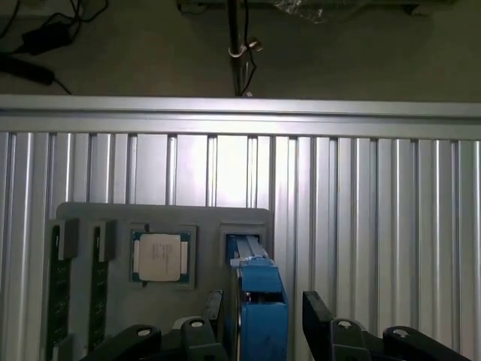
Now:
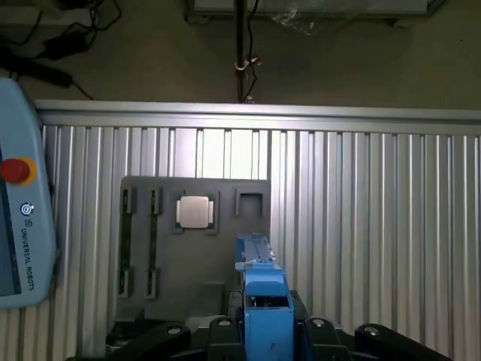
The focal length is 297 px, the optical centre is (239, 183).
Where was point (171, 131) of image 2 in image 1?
[132, 139]
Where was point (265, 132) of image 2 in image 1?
[266, 139]
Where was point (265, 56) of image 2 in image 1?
[268, 49]
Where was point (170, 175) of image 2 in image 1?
[131, 201]
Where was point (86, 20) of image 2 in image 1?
[68, 10]
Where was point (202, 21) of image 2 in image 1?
[197, 10]
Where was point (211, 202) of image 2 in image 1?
[185, 244]
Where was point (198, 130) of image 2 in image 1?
[169, 136]
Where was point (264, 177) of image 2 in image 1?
[265, 204]
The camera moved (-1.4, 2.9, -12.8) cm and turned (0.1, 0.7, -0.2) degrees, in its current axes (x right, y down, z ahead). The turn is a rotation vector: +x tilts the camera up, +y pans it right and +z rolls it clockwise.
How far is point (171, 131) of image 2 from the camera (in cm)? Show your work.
In image 1: (132, 139)
Lens distortion: small
With the camera's turn undone = (132, 139) rotated by (-0.1, -0.7, 0.2) degrees = (128, 139)
Shift in x = 128 - 171 = -43 px
Pixels from centre = 128 - 239 = -111 px
Depth = (focal length × move right - pixels from centre × move ahead) / shift = (297 × (-1.4) - (-111) × (-12.8)) / (-43) = (-415.8 - 1420.8) / (-43) = -1836.6 / (-43) = 42.7 cm
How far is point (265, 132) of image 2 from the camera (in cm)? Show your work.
In image 1: (266, 139)
Lens distortion: small
With the camera's turn undone = (266, 139) rotated by (-0.1, -0.7, 0.2) degrees = (262, 140)
Shift in y = 140 - 132 = 8 px, too small to triangulate
Depth ≈ 42.0 cm
